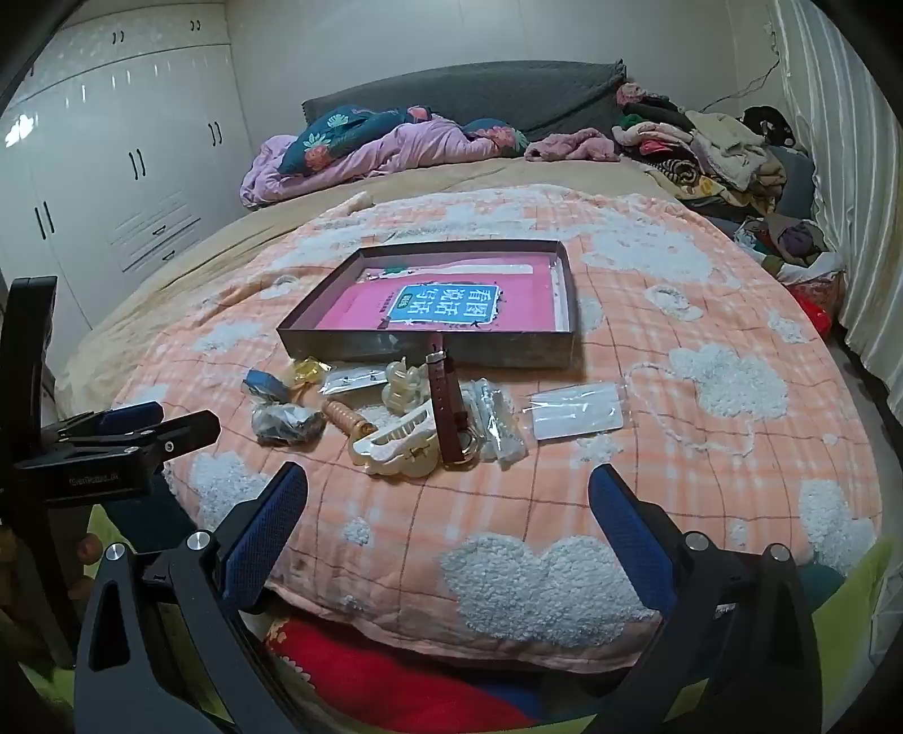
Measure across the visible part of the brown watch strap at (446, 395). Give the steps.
Real size ≈ 10.1 cm
Endpoints: (436, 335), (458, 463)
Size in the image = √((458 − 436)² + (463 − 335)²) = 130 px
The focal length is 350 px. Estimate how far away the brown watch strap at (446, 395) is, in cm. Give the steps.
Depth = focal length × real size / size in the image = 350 × 10.1 / 130 = 27.2 cm
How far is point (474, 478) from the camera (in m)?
0.24
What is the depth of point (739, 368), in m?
0.26
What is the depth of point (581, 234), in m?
0.55
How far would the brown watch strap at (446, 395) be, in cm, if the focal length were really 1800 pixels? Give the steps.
Depth = focal length × real size / size in the image = 1800 × 10.1 / 130 = 139.8 cm
